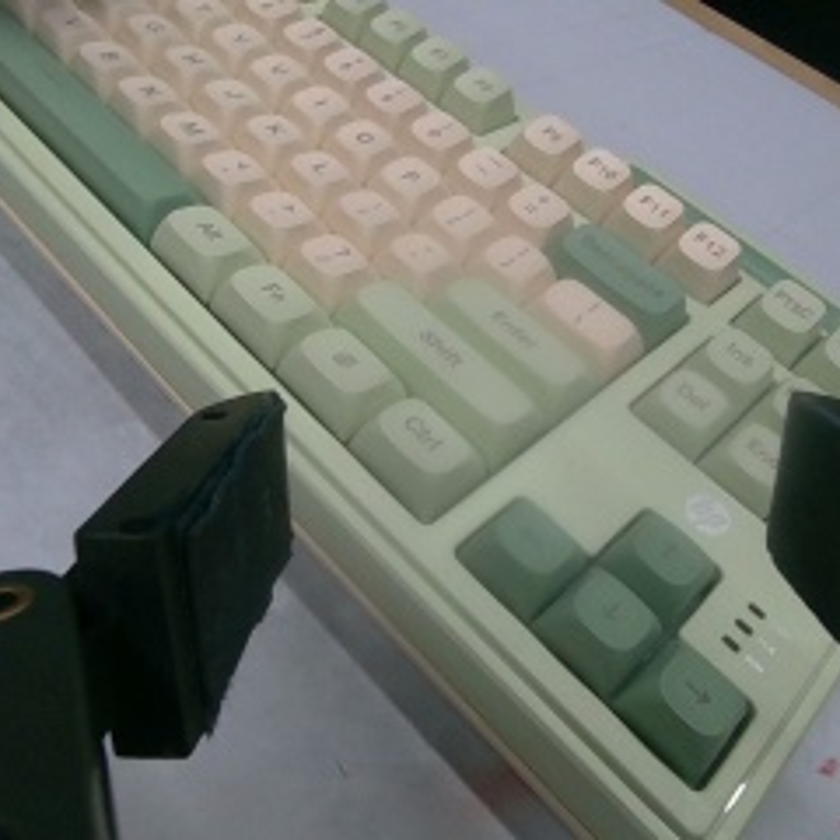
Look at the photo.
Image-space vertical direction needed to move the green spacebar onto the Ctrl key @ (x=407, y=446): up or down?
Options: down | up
down
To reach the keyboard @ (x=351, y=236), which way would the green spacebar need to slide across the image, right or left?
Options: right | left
right
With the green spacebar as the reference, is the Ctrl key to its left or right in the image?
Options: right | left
right
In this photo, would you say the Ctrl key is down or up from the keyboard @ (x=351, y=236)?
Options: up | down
down
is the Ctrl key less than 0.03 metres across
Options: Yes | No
Yes
